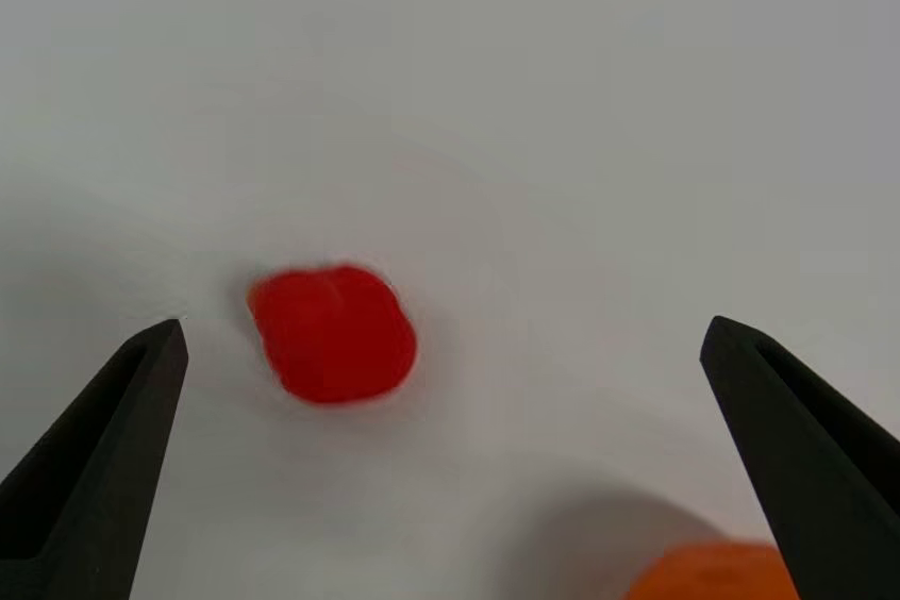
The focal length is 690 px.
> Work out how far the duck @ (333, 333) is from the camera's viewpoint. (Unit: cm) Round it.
Approx. 21 cm
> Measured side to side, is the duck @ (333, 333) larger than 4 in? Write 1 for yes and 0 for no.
0
